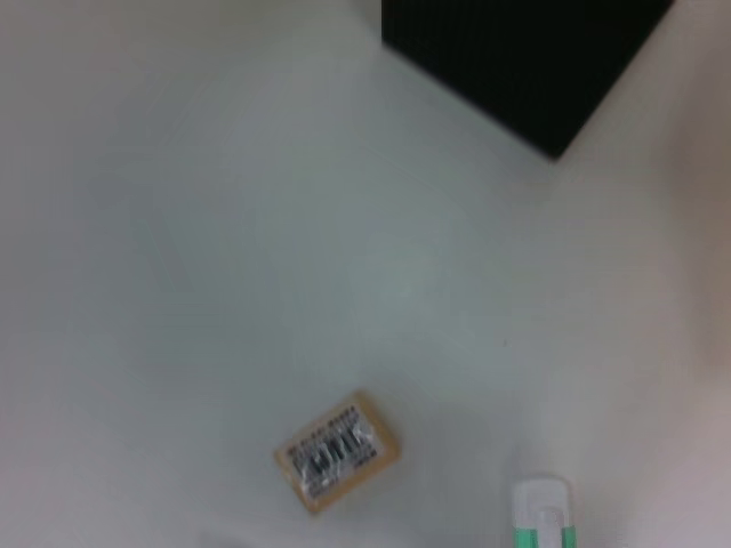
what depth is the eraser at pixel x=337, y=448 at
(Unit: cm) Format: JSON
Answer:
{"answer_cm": 20.4}
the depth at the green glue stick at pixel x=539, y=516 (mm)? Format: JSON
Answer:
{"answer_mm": 205}
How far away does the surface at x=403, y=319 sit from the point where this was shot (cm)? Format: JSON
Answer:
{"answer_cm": 22.0}
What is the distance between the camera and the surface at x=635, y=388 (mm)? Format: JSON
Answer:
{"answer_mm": 216}
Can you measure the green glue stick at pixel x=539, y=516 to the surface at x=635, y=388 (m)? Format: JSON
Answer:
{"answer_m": 0.050}
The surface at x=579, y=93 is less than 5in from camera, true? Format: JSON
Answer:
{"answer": false}
